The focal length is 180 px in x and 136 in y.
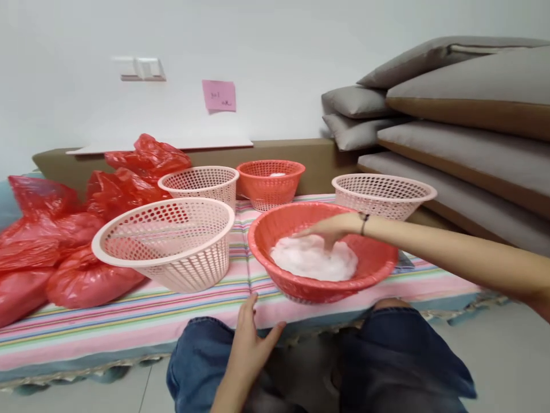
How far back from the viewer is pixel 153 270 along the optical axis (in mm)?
494

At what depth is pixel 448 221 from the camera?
0.645 meters

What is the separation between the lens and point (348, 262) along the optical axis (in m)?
0.456

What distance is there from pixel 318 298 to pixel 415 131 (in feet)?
2.375

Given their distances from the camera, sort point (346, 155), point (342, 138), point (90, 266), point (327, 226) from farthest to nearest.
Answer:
point (346, 155), point (342, 138), point (90, 266), point (327, 226)

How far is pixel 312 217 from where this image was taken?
0.533m

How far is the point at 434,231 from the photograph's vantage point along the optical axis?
25.2cm

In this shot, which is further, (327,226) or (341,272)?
(341,272)

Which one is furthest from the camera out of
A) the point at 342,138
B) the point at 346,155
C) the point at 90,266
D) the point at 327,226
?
the point at 346,155

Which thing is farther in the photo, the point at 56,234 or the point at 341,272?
the point at 56,234

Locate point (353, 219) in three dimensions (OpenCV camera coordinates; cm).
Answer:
(12.4, 2.8, 29.5)

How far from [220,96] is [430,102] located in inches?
31.81

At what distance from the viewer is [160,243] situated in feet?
1.863

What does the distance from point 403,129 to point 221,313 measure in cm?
95.5

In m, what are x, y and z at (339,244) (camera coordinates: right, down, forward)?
(0.173, 0.137, 0.501)

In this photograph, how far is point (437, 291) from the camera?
1.787ft

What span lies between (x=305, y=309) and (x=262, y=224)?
12.62 inches

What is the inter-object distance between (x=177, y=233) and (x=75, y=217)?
0.431 meters

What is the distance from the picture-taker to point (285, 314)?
472 mm

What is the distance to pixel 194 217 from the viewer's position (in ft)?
1.866

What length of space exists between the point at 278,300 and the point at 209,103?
1.080 metres

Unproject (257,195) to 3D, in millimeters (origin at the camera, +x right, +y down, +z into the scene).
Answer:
(-75, -60, 788)

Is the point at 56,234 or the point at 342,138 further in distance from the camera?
the point at 342,138
